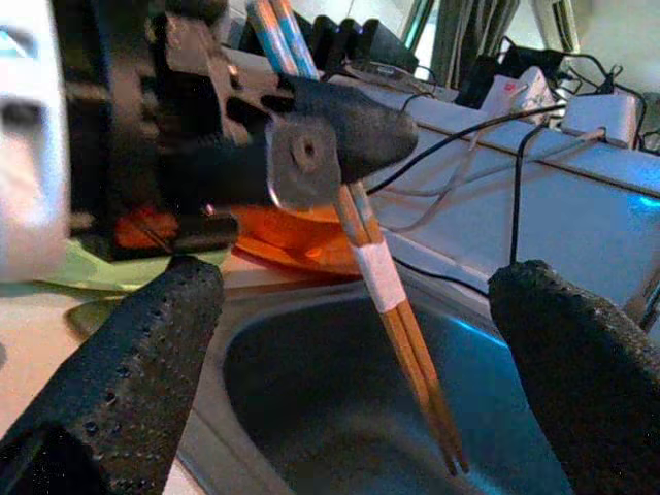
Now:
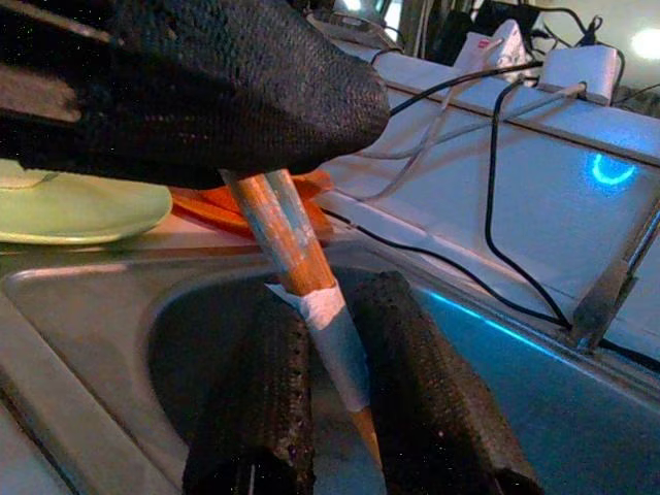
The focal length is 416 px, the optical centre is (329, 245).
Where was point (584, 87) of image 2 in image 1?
[603, 132]
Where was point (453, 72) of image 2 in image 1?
[480, 116]
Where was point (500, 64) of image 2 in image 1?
[525, 107]
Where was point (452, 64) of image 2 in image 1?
[479, 107]
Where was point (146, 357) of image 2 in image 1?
[224, 384]
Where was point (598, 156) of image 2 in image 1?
[622, 193]
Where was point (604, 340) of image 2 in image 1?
hidden
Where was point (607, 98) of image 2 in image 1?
[627, 142]
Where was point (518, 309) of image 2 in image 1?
hidden
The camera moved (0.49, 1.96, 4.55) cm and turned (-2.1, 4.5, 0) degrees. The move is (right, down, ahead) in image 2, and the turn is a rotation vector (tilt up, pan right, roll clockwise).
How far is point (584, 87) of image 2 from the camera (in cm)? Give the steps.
In image 1: (603, 132)
Lens distortion: small
With the camera's turn undone = (603, 132) rotated by (2.1, -4.5, 0) degrees = (561, 121)
Disparity in y = 121 - 87 = 34 px
Pixels from centre = 121 - 245 = -124 px
Depth = (focal length * move down - pixels from centre * move ahead) / disparity = (416 * 1.96 - (-124) * 4.55) / 34 = (815.36 - (-564.2)) / 34 = 1379.56 / 34 = 40.6 cm
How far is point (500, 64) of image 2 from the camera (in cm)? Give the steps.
In image 1: (525, 107)
Lens distortion: small
With the camera's turn undone = (525, 107) rotated by (2.1, -4.5, 0) degrees = (489, 95)
Disparity in y = 95 - 64 = 31 px
Pixels from centre = 95 - 245 = -150 px
Depth = (focal length * move down - pixels from centre * move ahead) / disparity = (416 * 1.96 - (-150) * 4.55) / 31 = (815.36 - (-682.5)) / 31 = 1497.86 / 31 = 48.3 cm
